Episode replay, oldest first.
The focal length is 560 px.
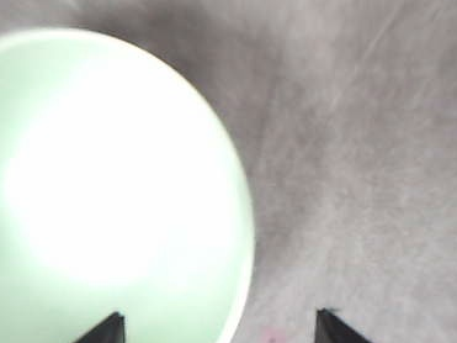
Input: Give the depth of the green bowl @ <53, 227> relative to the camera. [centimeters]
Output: 22.7
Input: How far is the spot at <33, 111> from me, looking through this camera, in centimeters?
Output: 21.2
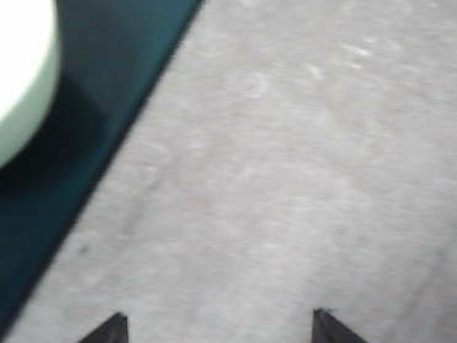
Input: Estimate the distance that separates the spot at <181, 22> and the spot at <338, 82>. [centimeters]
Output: 8.7
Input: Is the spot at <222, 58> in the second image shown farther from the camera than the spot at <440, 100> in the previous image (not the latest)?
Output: Yes
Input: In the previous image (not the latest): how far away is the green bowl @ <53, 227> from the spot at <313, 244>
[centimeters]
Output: 10.6
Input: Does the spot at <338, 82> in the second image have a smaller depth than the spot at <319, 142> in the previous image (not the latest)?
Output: No
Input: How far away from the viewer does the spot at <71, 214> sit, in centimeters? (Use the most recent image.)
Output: 24.7
